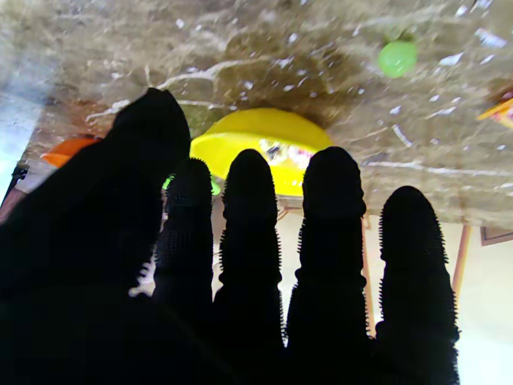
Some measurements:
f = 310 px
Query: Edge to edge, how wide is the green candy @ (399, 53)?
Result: I'd estimate 0.8 inches.
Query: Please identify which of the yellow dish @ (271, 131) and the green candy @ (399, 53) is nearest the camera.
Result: The green candy is nearer.
